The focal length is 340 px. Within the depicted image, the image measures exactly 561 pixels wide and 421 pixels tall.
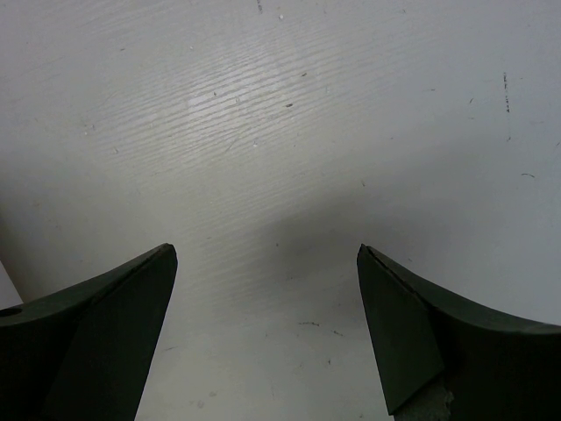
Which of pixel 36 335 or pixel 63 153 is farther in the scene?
pixel 63 153

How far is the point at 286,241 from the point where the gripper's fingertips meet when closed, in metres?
0.10

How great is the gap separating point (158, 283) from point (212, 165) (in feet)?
0.43

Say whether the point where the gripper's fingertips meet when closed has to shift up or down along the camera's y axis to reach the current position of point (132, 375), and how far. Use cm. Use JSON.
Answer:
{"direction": "down", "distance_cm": 3.4}

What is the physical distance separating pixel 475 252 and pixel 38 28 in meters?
0.34

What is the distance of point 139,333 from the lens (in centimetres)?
11.2

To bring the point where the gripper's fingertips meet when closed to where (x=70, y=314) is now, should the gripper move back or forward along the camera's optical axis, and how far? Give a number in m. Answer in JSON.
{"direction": "back", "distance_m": 0.074}

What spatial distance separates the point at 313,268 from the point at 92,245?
0.17 m

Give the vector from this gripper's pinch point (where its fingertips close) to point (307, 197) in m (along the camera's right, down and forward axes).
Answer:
(0.025, -0.029, 0.094)

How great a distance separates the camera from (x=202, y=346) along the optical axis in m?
0.27

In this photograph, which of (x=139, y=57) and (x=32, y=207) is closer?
(x=139, y=57)

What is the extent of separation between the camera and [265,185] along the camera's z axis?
24.4 centimetres

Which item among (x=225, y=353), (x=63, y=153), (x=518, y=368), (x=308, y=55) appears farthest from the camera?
(x=225, y=353)

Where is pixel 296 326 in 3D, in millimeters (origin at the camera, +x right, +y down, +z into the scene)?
(12, 85, 264)

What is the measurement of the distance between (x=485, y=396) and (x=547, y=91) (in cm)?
23.9

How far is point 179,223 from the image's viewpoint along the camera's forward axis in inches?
9.94

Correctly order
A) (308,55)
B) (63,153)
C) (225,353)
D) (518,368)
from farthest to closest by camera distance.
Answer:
(225,353)
(63,153)
(308,55)
(518,368)

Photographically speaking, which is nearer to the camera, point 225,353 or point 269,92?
point 269,92

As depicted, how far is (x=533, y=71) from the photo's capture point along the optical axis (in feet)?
0.72

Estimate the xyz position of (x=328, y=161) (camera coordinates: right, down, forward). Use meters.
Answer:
(0.033, -0.037, 0.238)

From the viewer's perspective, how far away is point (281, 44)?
0.736 feet

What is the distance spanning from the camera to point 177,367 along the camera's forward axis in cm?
27.7

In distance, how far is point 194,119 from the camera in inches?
9.33

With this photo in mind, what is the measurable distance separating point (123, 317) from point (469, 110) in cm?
23.6

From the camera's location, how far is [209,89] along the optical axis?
23.2 cm

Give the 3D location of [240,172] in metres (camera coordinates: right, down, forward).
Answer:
(-0.028, -0.031, 0.243)

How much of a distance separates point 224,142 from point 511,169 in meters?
0.20
